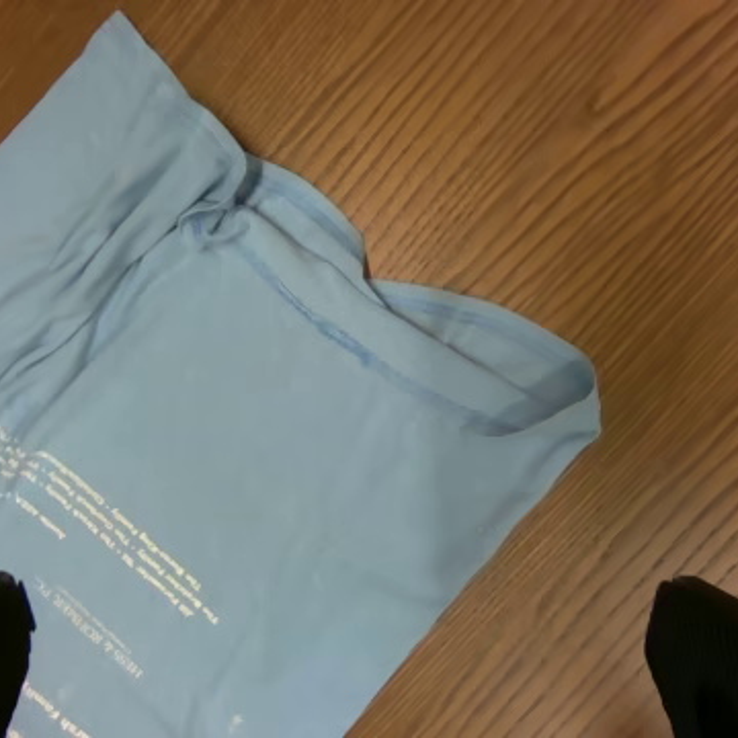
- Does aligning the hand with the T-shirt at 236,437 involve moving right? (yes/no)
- no
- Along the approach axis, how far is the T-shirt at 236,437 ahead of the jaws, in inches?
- 10.8 in
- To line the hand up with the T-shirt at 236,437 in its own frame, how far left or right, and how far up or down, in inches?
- 2.5 in left / 5.3 in down
